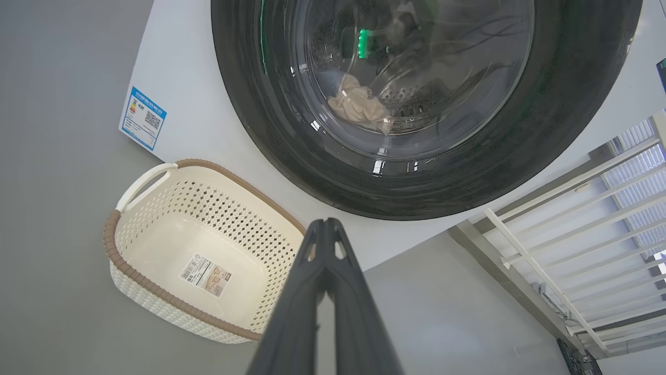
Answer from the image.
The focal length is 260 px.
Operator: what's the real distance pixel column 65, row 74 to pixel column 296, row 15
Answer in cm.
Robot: 51.2 centimetres.
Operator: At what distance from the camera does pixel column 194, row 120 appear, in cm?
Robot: 43.2 centimetres.
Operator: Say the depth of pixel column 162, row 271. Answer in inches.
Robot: 16.4 inches.
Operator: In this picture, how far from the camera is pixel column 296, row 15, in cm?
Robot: 33.3 centimetres.
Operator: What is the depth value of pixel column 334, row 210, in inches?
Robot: 19.7 inches.
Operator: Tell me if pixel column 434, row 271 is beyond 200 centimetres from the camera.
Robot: No.
